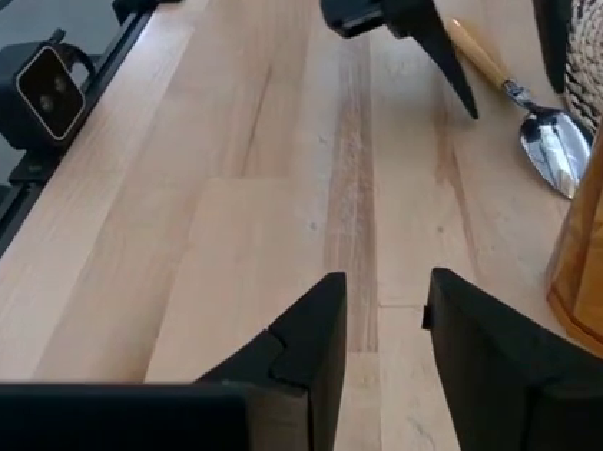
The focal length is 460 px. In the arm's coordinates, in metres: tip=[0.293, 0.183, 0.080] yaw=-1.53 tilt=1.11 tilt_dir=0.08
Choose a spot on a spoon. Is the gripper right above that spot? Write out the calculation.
Spoon: pixel (555, 135)
Where the gripper would land: (387, 414)
Error right in the picture ~ 0.103 m
Error up in the picture ~ 0.143 m
Picture right, in the arm's axes = (cos(yaw), sin(yaw)) = (cos(-1.53), sin(-1.53)) = (0.041, -0.999)
Picture up, in the arm's axes = (-sin(yaw), cos(yaw)) = (0.999, 0.041)
Move = error right * picture right + error up * picture up = 0.103 * (0.041, -0.999) + 0.143 * (0.999, 0.041) = (0.147, -0.097) m
New position = tip + move = (0.293, 0.183) + (0.147, -0.097) = (0.440, 0.086) m
Distance to move = sqrt(0.147**2 + (-0.097)**2) = 0.176 m
Lined up (within 0.02 m)? 0.176 >= 0.02, so no
